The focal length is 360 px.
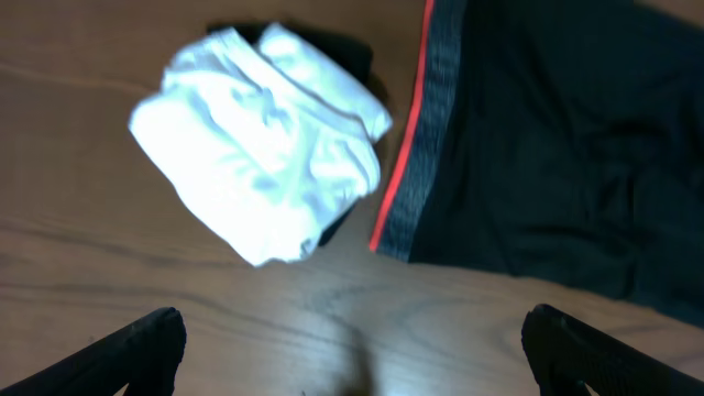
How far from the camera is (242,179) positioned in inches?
13.28

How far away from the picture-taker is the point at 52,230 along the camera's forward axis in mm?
431

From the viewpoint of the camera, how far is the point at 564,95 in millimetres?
392

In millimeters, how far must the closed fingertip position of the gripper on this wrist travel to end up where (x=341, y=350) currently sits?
353

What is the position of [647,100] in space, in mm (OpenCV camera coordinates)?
(321, -107, 387)

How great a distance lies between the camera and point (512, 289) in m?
0.403

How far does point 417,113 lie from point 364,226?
139 mm

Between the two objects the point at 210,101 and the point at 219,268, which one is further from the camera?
the point at 219,268

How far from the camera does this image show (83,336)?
434 millimetres

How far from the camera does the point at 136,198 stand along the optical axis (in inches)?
16.71

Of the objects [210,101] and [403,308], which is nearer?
[210,101]

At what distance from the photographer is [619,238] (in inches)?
15.44

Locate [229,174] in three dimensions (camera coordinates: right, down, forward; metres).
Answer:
(-0.117, -0.022, 0.335)

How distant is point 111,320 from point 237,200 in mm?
257

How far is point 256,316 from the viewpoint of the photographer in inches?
16.60

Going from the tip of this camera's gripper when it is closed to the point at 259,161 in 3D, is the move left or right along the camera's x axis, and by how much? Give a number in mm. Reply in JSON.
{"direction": "left", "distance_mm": 90}

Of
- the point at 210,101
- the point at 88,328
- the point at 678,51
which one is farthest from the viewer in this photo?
the point at 88,328

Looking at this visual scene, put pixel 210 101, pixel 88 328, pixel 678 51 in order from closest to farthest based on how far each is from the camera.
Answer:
pixel 210 101
pixel 678 51
pixel 88 328

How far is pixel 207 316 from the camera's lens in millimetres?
425

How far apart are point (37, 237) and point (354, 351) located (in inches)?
16.14

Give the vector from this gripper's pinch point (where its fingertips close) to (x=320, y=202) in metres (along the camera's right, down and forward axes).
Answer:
(-0.030, -0.029, 0.231)

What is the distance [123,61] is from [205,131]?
0.642 feet

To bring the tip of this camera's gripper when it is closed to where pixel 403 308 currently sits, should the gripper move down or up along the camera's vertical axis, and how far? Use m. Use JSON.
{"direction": "down", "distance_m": 0.093}

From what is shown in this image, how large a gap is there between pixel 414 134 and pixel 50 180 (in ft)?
1.446

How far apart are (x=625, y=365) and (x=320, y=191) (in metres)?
0.278

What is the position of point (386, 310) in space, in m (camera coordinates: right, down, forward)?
(0.037, 0.130, 0.413)
